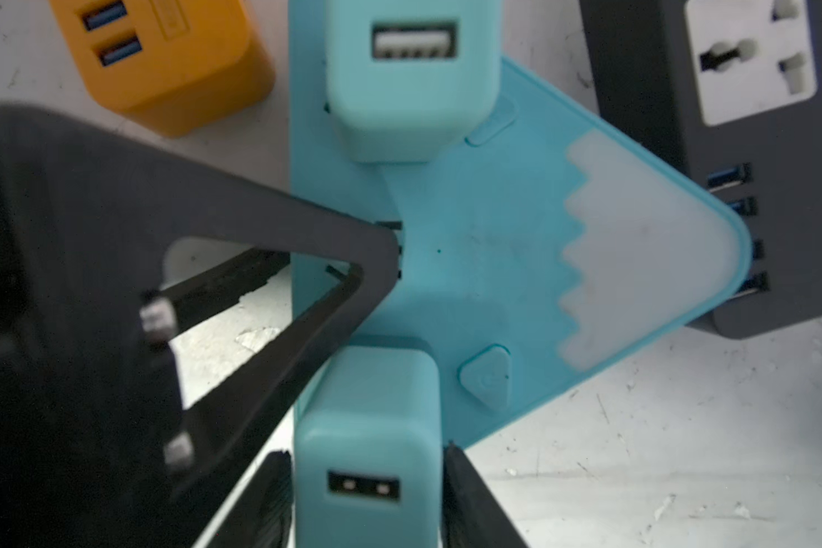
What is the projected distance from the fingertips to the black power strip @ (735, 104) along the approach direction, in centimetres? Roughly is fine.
About 5 centimetres.

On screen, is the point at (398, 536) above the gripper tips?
No.

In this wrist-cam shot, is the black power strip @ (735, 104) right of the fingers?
Yes

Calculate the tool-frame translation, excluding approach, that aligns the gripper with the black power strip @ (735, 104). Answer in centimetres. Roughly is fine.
To line the gripper up with the black power strip @ (735, 104) in its own frame, it should move 11 centimetres right and 7 centimetres up.

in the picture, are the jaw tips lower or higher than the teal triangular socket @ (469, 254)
In the picture, the jaw tips appear lower than the teal triangular socket @ (469, 254).

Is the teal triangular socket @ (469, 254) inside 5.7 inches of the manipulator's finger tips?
Yes

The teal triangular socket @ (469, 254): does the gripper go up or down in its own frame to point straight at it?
For pointing at the teal triangular socket @ (469, 254), the required vertical shift in the gripper frame is up.

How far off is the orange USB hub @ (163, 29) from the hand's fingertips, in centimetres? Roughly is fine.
About 12 centimetres from the orange USB hub @ (163, 29).

